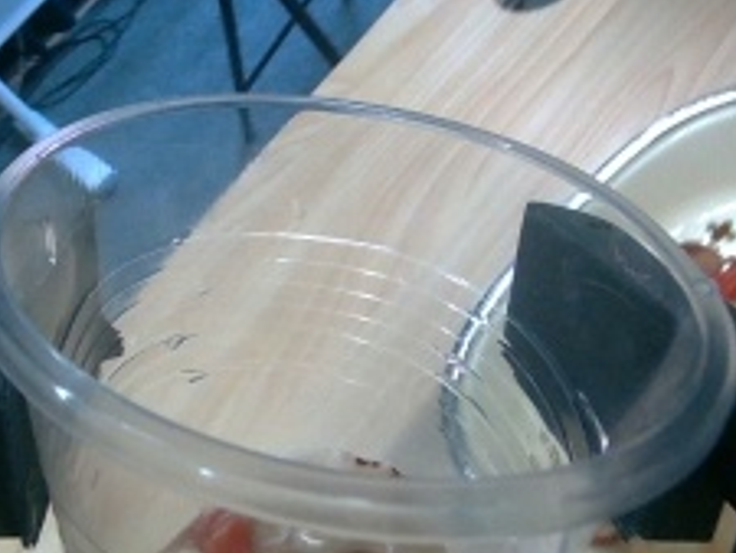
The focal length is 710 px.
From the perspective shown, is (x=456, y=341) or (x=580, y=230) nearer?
(x=580, y=230)

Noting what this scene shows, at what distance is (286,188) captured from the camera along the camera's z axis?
0.462ft

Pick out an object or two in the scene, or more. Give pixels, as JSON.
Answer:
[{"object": "clear plastic cup", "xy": [335, 377]}]

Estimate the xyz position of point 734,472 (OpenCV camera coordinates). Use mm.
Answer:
(36, 20, 81)

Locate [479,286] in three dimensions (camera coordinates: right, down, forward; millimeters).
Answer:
(19, 2, 133)

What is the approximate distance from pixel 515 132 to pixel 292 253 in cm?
27.1

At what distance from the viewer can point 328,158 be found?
0.457 feet

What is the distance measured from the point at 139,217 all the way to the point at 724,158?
162 mm

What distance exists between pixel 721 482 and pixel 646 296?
23 millimetres

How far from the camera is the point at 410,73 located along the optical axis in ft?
1.451

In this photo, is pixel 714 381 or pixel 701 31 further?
pixel 701 31

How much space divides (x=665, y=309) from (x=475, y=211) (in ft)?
0.148

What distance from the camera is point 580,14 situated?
416mm

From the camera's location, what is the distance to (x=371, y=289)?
0.486 ft

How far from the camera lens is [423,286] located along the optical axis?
14.3 centimetres

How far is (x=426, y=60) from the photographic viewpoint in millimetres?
443

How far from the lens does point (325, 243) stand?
0.146 m

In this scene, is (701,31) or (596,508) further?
(701,31)
